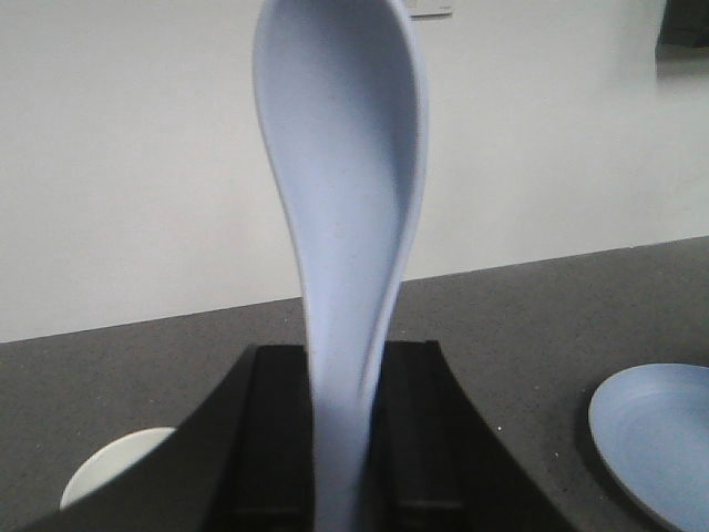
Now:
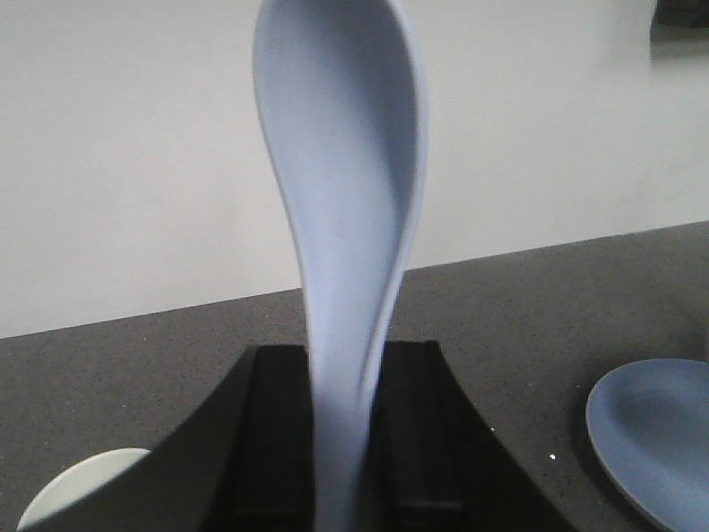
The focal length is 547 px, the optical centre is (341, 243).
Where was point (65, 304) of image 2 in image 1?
[97, 306]
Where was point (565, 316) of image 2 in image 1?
[573, 324]
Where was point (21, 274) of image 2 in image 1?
[57, 277]
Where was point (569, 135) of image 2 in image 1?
[578, 150]
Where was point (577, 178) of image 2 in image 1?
[586, 192]
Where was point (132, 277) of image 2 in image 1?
[159, 281]
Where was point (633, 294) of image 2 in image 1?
[640, 303]
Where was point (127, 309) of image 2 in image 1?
[154, 312]
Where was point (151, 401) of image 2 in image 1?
[176, 397]
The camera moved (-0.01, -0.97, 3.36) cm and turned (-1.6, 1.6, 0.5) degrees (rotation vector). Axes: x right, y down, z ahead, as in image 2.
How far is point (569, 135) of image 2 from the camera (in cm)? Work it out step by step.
In image 1: (578, 150)
Lens distortion: small
Without the rotation = (578, 150) rotated by (1.6, -1.6, -0.5) degrees = (560, 133)
Parallax in x = 560 - 569 = -9 px, too small to triangulate
Depth by eye ≈ 74.9 cm
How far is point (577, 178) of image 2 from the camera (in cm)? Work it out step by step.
In image 1: (586, 192)
Lens distortion: small
Without the rotation = (586, 192) rotated by (1.6, -1.6, -0.5) degrees = (568, 175)
Parallax in x = 568 - 577 = -9 px, too small to triangulate
Depth by eye ≈ 78.6 cm
